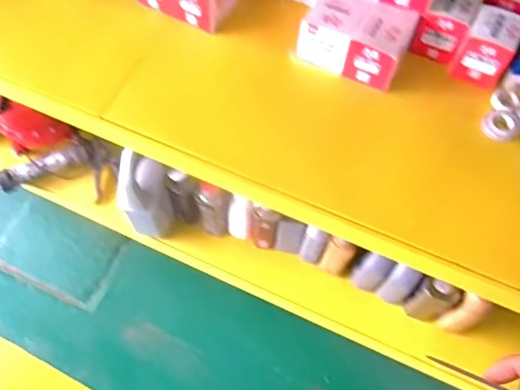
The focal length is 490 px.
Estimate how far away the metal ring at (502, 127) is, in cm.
76.8
